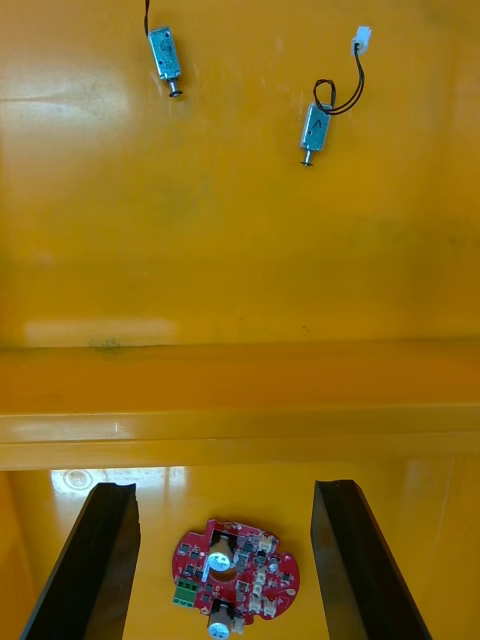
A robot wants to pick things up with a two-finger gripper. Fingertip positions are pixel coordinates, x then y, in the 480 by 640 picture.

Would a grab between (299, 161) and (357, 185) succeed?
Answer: No

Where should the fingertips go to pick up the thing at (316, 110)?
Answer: [[280, 127], [342, 143]]

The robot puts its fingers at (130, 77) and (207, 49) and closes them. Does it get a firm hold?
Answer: Yes

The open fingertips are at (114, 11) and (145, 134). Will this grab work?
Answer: No

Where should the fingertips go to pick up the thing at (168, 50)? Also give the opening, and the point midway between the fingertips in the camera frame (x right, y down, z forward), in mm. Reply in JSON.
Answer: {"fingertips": [[137, 76], [202, 56]], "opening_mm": 33, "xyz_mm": [-29, -117, 187]}

